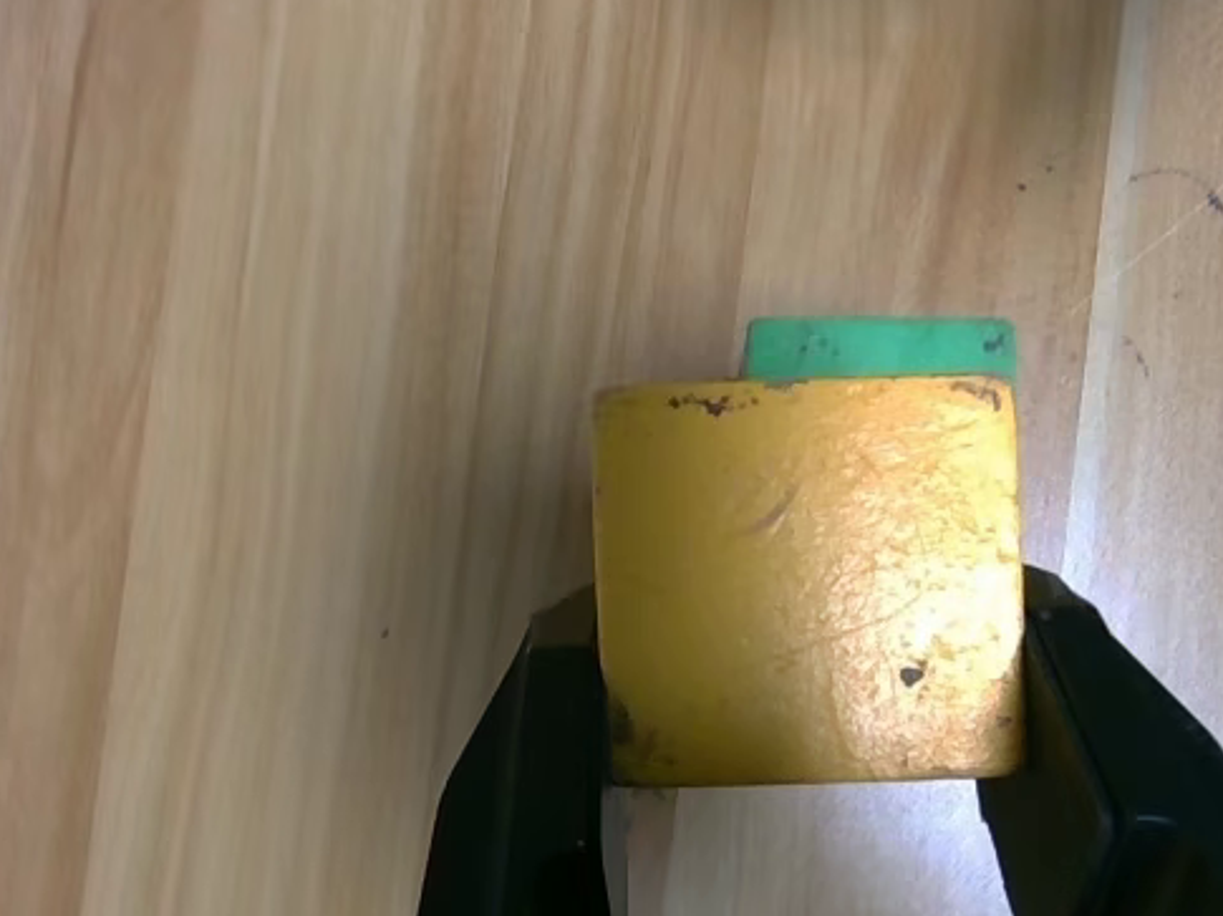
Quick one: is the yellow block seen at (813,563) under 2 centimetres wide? no
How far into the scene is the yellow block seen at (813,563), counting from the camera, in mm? 99 millimetres
